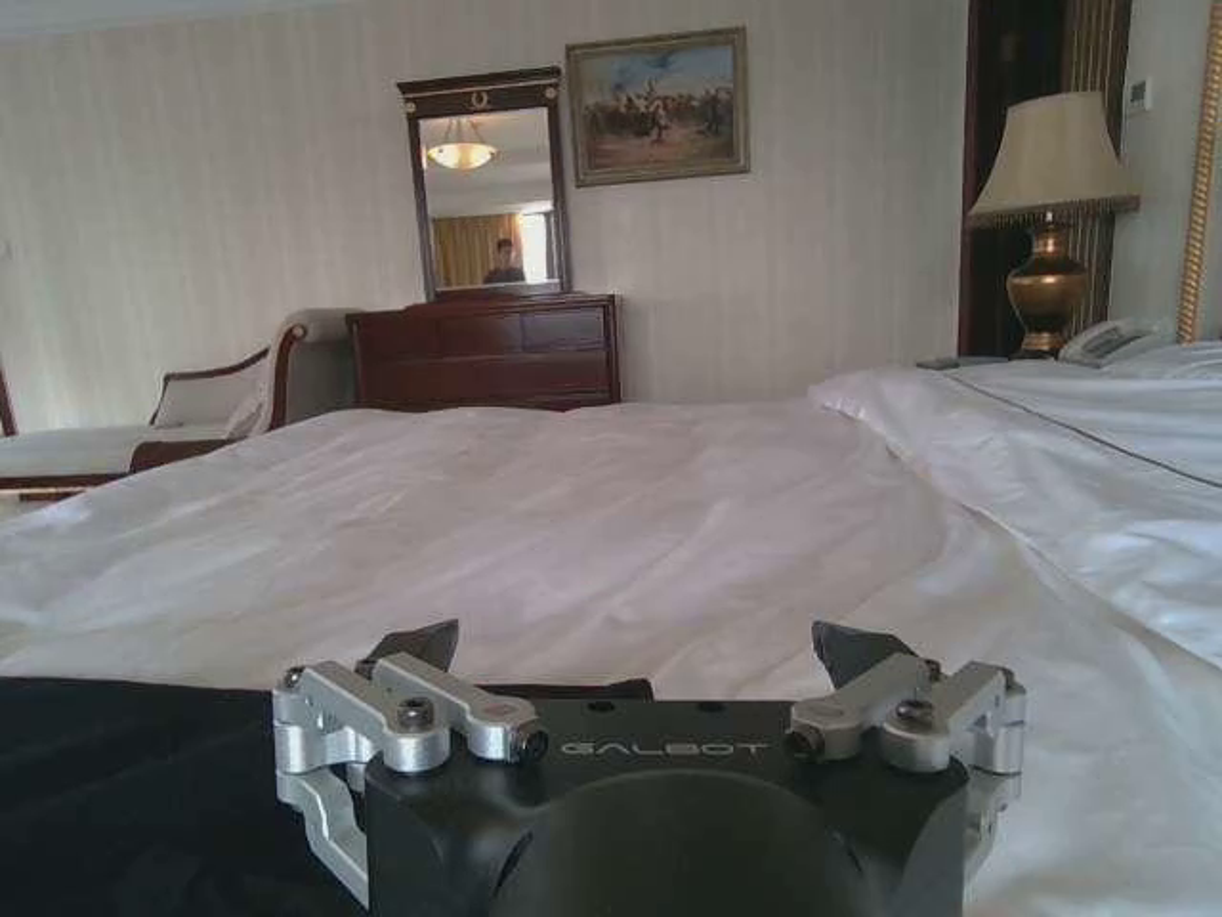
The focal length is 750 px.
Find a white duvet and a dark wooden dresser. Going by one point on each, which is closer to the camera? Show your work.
White duvet: pixel (669, 545), depth ~ 69.7 cm
Dark wooden dresser: pixel (499, 352), depth ~ 320.7 cm
Compare the depths: 69.7 < 320.7
Closer: white duvet
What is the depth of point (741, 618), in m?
0.548
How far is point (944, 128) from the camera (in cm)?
331.4
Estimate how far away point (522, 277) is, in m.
3.581
